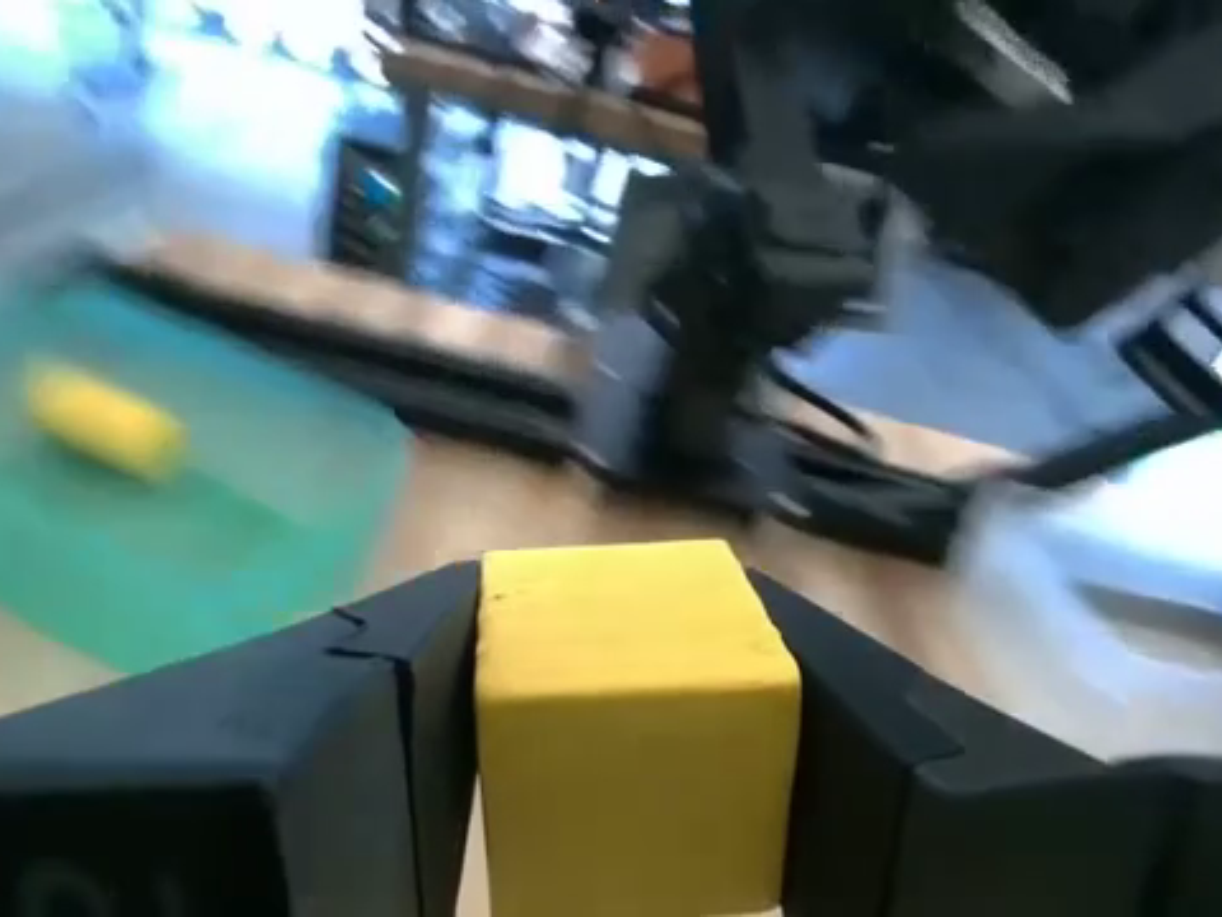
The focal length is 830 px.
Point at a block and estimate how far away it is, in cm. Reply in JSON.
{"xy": [637, 673], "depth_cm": 7.6}
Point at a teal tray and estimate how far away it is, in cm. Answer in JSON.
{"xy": [146, 571], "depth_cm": 24.7}
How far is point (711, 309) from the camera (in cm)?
39.9
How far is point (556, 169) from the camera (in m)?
2.956
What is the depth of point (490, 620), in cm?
8.7
